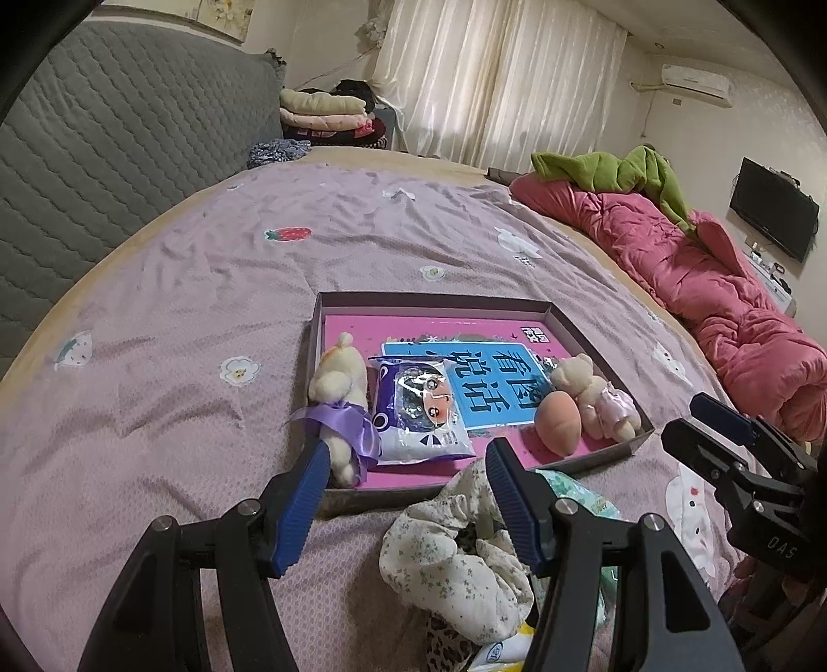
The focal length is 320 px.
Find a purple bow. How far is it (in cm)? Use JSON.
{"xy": [346, 418], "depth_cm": 17.4}
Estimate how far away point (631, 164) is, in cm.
74.1
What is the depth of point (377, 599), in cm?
14.7
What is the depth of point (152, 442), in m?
0.184
